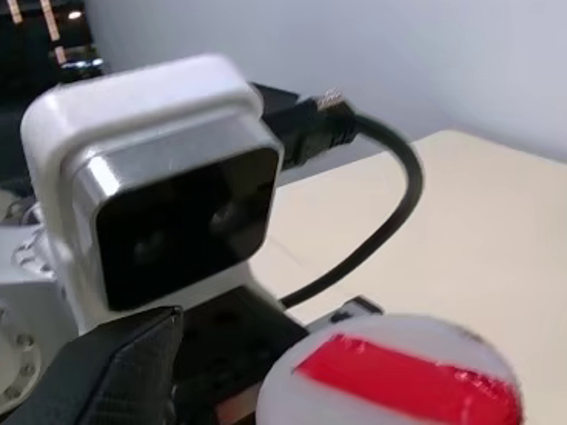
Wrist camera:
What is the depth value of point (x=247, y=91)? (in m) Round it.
0.13 m

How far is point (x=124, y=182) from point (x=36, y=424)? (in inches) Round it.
2 in

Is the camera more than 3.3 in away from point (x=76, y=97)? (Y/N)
Y

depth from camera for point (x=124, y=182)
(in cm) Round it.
11 cm

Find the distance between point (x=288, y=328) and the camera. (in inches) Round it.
7 in

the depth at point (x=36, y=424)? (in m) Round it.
0.06 m

